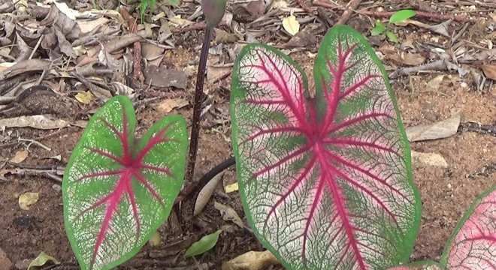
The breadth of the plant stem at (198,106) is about 0.6 cm.
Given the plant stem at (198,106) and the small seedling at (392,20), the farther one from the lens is the small seedling.
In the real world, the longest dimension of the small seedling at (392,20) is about 5.4 cm.
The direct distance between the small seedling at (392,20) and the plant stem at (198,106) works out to 38.0 cm.
